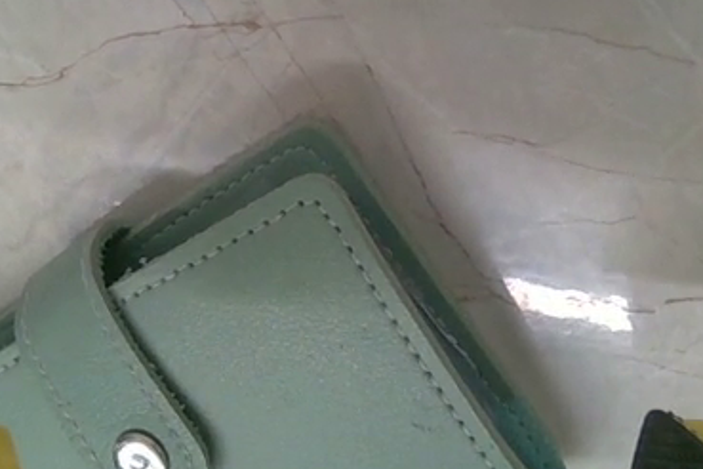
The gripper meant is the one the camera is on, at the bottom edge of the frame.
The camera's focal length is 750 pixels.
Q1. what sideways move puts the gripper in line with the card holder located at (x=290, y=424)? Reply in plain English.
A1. Approximately 0.6 centimetres to the left.

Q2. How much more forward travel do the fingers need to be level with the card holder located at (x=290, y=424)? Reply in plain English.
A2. The card holder located at (x=290, y=424) is 1.8 centimetres ahead.

